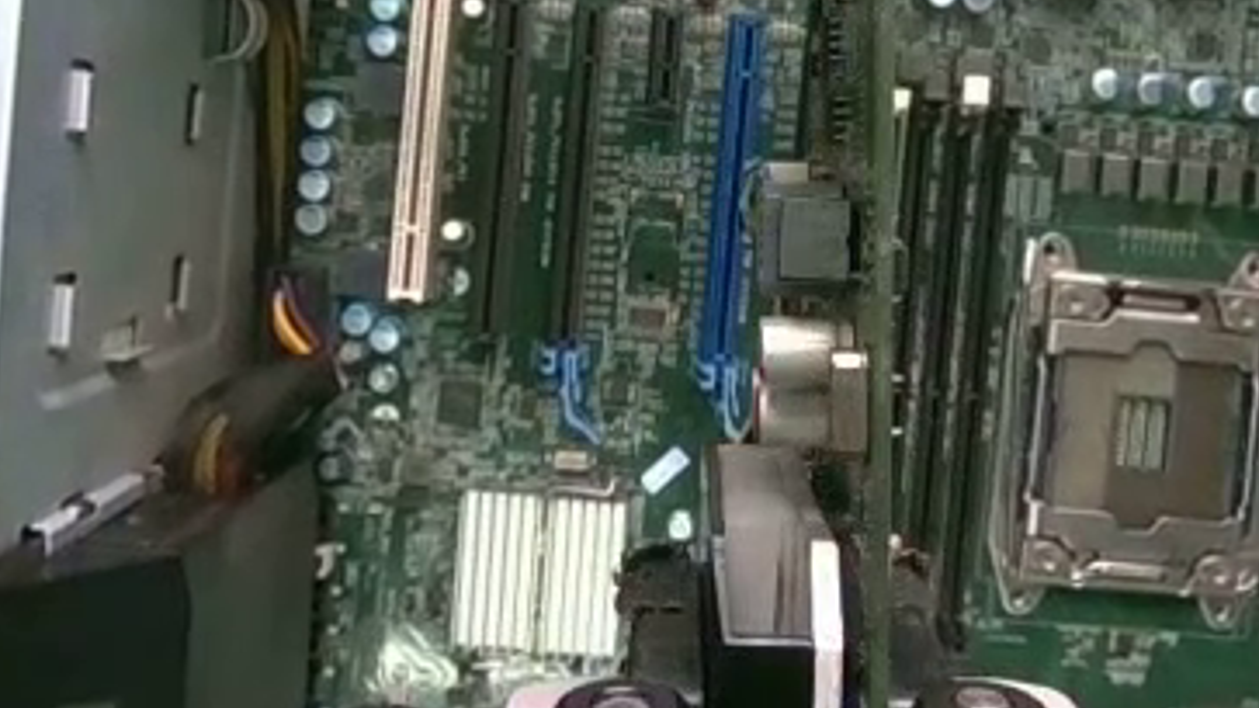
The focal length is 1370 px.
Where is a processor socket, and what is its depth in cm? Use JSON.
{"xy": [1139, 439], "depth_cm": 36.5}
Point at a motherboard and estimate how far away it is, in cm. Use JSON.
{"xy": [1194, 154], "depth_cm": 36.6}
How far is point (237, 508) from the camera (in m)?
0.286
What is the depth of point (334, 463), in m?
0.356
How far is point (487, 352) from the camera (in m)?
0.361
